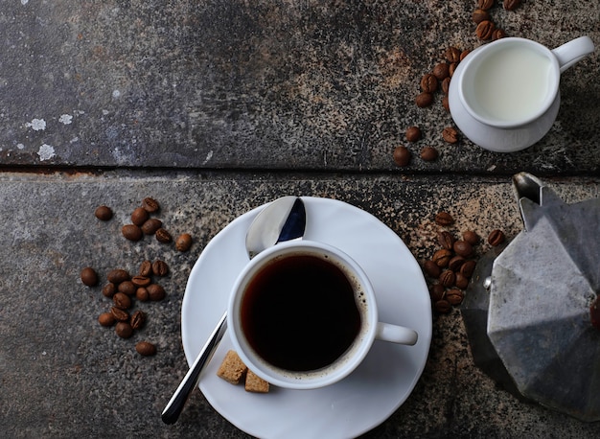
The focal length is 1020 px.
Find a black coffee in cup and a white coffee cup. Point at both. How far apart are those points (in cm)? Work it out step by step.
Black coffee in cup: pixel (300, 312), depth ≈ 58.7 cm
White coffee cup: pixel (306, 316), depth ≈ 58.7 cm
Difference in the image plane ≈ 0.4 cm
Depth difference = 58.7 − 58.7 = 0.0 cm
Total distance = √(difference in the image plane² + depth difference²) = √(0.4² + 0.0²) = 0.4 cm
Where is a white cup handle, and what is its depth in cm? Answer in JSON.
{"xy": [396, 334], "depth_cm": 55.1}
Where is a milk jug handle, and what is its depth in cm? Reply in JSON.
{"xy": [573, 52], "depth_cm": 60.6}
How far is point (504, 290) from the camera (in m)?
0.522
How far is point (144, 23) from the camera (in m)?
0.683
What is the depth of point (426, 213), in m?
0.663
